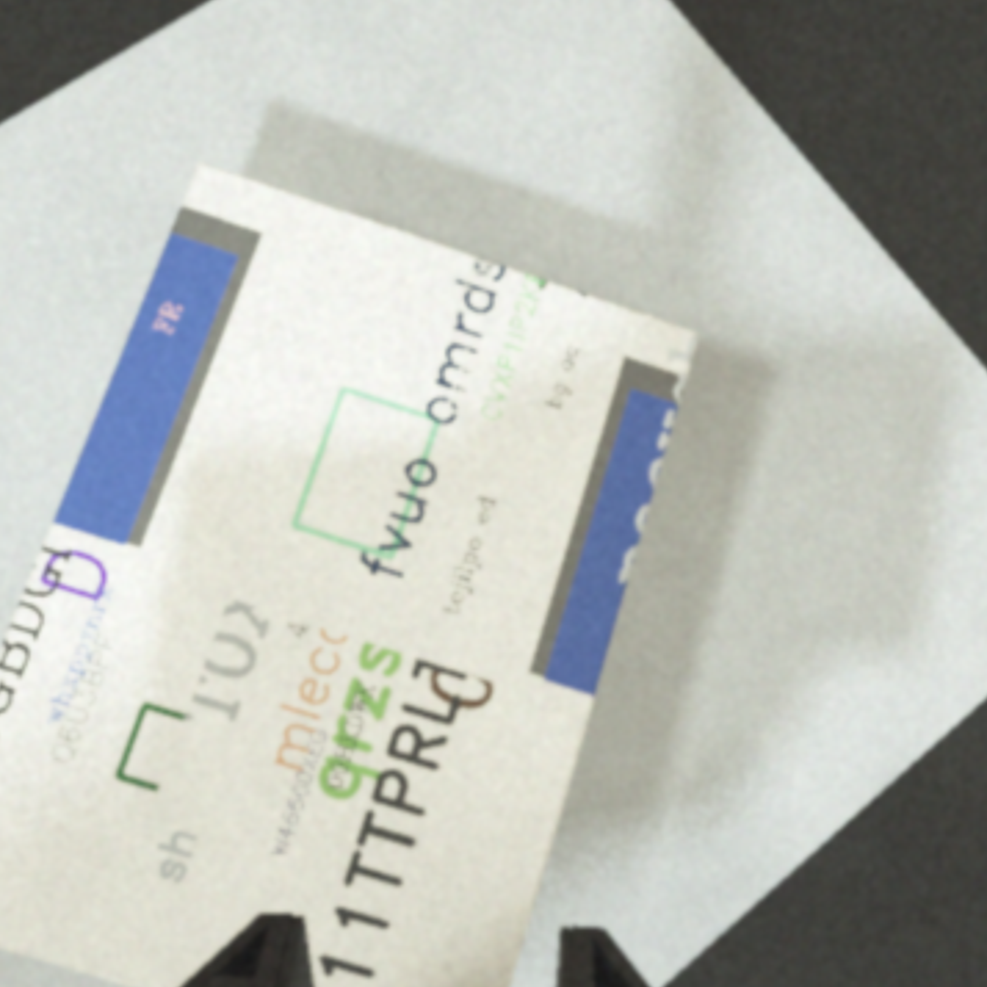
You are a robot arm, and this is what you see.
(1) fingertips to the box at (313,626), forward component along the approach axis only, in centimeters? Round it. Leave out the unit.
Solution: 8
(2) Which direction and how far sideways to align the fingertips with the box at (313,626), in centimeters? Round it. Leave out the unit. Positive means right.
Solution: -3
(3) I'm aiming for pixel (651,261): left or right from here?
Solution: right
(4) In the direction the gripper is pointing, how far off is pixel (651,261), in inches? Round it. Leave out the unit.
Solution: 8
